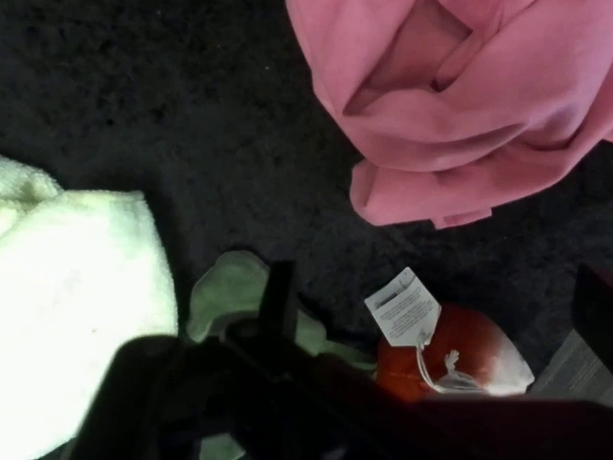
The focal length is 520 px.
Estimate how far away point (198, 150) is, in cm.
27.4
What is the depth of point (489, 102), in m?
0.19
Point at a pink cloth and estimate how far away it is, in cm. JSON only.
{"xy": [507, 107], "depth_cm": 19.1}
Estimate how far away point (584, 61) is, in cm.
19.8
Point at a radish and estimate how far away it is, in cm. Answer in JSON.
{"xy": [479, 334], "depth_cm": 26.4}
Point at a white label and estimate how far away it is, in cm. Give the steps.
Position in the image: (405, 308)
Edges: (381, 332), (430, 294)
Apparent size = sqrt((430 - 381)**2 + (332 - 294)**2) = 62 px
True size ~ 3.3 cm
Depth = focal length * true size / apparent size = 520 * 3.3 / 62 = 27.7 cm
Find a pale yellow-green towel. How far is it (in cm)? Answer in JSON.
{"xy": [42, 297], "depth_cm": 23.5}
